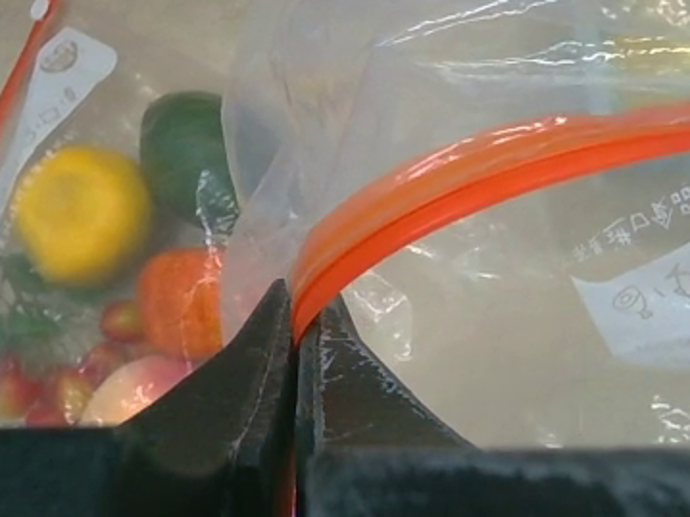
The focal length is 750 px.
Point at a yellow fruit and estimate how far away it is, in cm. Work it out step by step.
Position in the image: (81, 206)
Opposite edges: (25, 249), (144, 178)
Apparent size = sqrt((144 - 25)**2 + (249 - 178)**2) = 139 px
Actual size ~ 7.0 cm
Distance = focal length * actual size / apparent size = 750 * 7.0 / 139 = 37.8 cm
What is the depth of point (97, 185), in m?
0.377
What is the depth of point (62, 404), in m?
0.372
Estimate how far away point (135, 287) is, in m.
0.365
